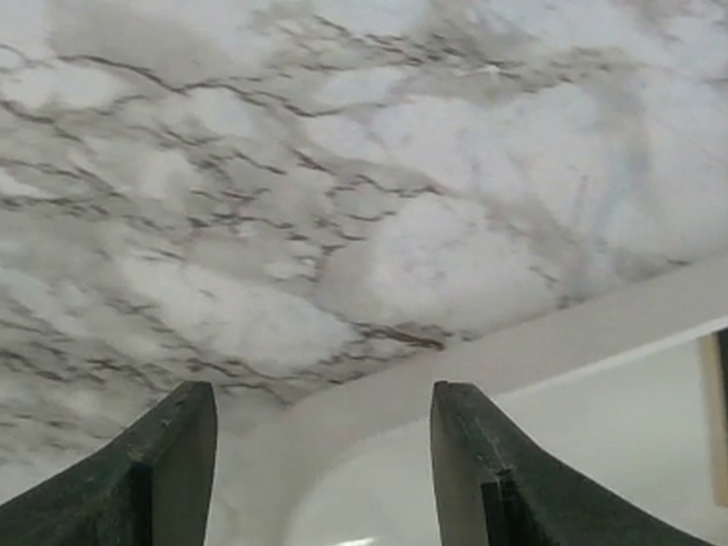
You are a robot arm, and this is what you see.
Point (6,43) — depth, in centimeters? A rough figure will do. -> About 24 cm
How far off is point (502,248) from whoever took this picture, in centimeters? A rough figure will do. -> About 28 cm
Point (392,89) is how far from the camera, in centimeters? A rough figure will do. -> About 27 cm
How far into the scene is point (304,443), counting from the camera, in centimeters? A rough figure will do. -> About 25 cm
